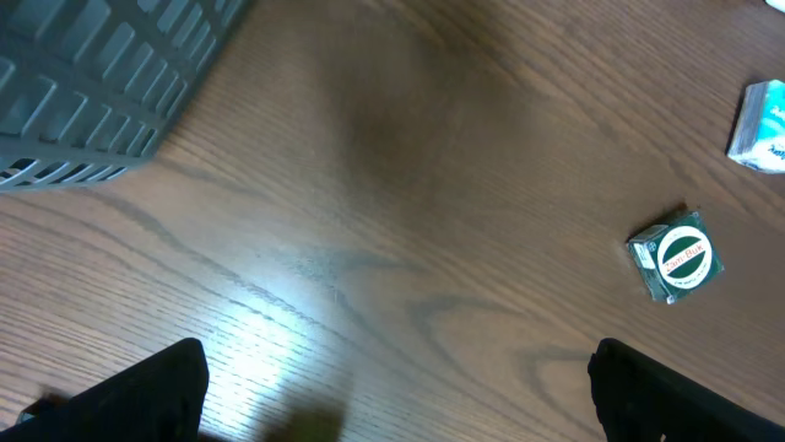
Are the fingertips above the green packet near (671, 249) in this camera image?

No.

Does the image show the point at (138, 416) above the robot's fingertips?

No.

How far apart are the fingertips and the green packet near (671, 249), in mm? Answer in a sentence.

The gap is 354 mm.

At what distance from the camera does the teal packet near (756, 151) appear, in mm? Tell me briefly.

357 mm or so.

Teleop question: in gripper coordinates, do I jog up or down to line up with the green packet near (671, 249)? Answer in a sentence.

You'd move down.

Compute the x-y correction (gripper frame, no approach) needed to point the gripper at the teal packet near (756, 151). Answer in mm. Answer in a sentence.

Move 327 mm right and 28 mm down.

